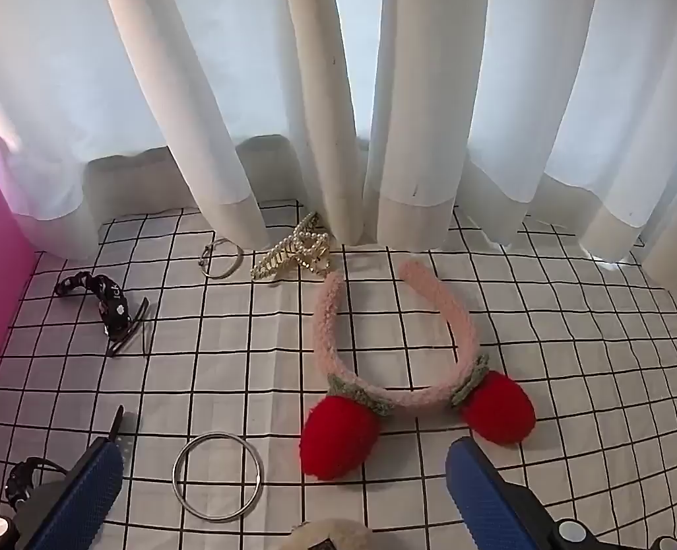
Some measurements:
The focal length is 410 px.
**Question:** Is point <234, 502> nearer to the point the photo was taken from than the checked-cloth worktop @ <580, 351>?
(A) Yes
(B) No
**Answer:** (A)

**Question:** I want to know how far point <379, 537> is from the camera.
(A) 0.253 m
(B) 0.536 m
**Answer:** (A)

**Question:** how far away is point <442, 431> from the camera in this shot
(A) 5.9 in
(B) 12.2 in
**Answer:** (B)

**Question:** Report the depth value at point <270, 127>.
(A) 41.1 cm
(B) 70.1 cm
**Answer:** (A)

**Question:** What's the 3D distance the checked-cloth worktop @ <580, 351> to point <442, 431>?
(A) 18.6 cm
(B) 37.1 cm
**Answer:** (A)

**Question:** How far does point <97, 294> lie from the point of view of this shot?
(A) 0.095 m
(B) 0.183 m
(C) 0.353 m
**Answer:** (C)

